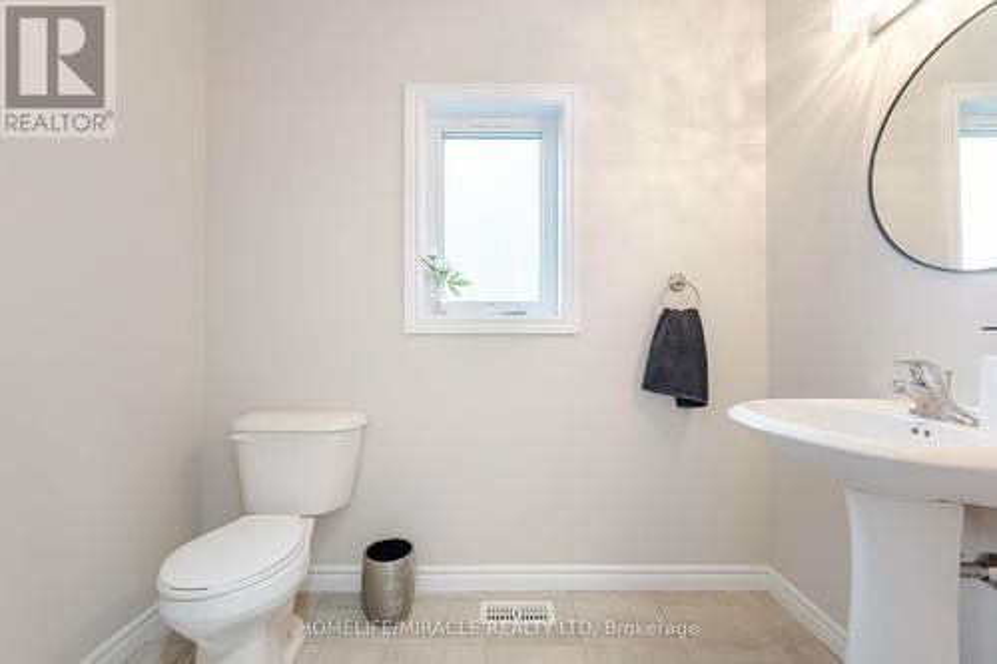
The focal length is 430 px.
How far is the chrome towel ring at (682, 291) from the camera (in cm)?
167.7
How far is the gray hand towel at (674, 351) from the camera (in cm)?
158.6
